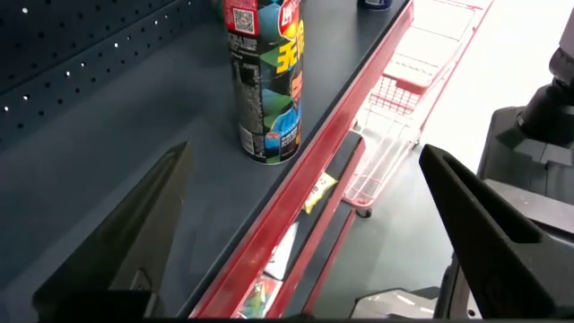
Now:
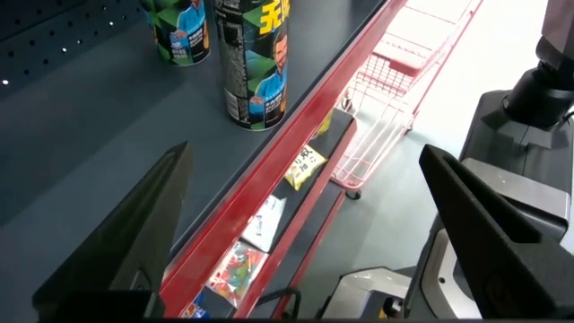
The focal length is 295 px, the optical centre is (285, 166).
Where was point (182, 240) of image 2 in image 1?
[202, 287]
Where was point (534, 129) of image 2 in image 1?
[553, 147]
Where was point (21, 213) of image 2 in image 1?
[37, 262]
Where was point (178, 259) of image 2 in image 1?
[199, 308]
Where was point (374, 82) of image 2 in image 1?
[381, 101]
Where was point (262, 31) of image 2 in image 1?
[279, 70]
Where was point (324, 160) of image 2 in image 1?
[334, 181]
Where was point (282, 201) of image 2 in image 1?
[294, 225]
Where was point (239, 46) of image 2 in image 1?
[255, 85]
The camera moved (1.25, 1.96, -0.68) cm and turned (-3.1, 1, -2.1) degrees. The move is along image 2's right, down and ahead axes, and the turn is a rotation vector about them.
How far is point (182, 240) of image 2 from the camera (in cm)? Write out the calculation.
In image 1: (202, 287)
Lens distortion: small
Corrected for the turn = (202, 287) rotated by (3.1, -1, 2.1) degrees = (194, 266)
Disparity in y = 266 - 240 = 26 px
Pixels from centre = 266 - 166 = 100 px
Depth = (focal length × move down - pixels from centre × move ahead) / disparity = (295 × 1.96 - 100 × (-0.68)) / 26 = (578.2 - (-68)) / 26 = 646.2 / 26 = 24.9 cm
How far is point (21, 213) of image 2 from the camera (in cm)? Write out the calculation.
In image 1: (37, 262)
Lens distortion: small
Corrected for the turn = (37, 262) rotated by (3.1, -1, 2.1) degrees = (29, 237)
Disparity in y = 237 - 213 = 24 px
Pixels from centre = 237 - 166 = 71 px
Depth = (focal length × move down - pixels from centre × move ahead) / disparity = (295 × 1.96 - 71 × (-0.68)) / 24 = (578.2 - (-48.28)) / 24 = 626.48 / 24 = 26.1 cm
